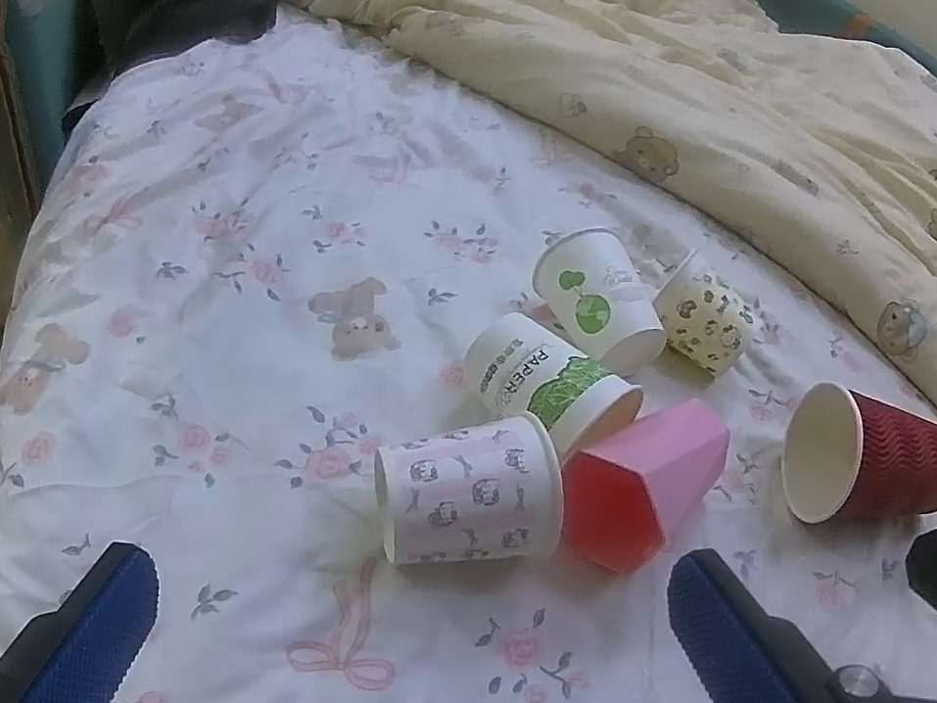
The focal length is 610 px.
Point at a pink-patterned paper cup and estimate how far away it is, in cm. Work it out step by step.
Location: (475, 491)
Edges: (379, 503), (560, 482)
Size in the image = sqrt((560 - 379)^2 + (503 - 482)^2) = 182 px
Real size ≈ 7.6 cm
Distance = focal length * real size / size in the image = 610 * 7.6 / 182 = 25.5 cm
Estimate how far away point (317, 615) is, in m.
0.256
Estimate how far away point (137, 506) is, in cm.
27.0
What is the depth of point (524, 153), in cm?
55.1
